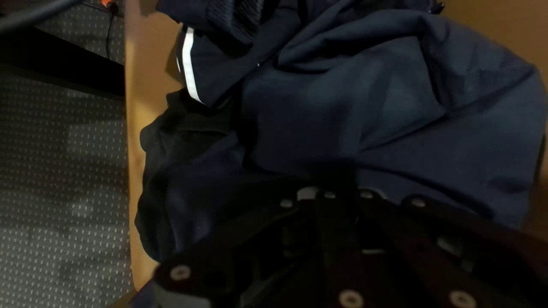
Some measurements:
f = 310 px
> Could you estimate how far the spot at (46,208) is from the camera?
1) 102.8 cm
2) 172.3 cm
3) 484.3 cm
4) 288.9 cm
1) 102.8 cm
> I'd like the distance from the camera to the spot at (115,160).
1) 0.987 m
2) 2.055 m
1) 0.987 m
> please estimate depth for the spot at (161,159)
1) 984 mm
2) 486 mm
2) 486 mm
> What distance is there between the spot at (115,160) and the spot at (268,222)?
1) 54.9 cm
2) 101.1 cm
2) 101.1 cm
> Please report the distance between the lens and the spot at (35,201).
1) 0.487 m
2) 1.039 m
2) 1.039 m
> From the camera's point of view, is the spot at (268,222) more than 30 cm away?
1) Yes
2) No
2) No
